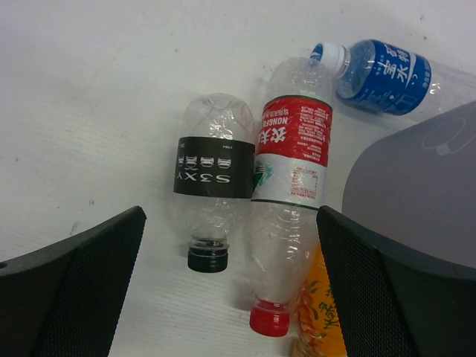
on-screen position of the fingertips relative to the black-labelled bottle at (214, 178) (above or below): below
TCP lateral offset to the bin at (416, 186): 5.8 inches right
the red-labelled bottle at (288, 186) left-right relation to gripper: right
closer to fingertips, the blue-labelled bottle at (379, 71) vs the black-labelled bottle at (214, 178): the black-labelled bottle
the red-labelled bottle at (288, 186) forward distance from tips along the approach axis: 2.4 inches
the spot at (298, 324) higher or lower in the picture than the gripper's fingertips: lower
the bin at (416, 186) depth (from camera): 9.0 inches
